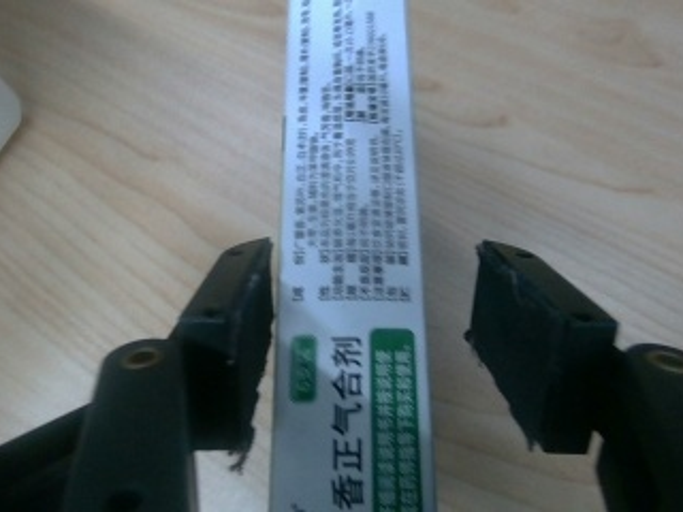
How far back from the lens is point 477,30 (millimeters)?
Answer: I'd estimate 220mm.
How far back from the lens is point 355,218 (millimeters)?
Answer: I'd estimate 91mm.
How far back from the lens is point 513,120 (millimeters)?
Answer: I'd estimate 205mm.
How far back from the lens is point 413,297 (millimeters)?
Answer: I'd estimate 87mm.
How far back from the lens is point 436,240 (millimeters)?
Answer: I'd estimate 189mm.
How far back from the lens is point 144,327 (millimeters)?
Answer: I'd estimate 178mm.
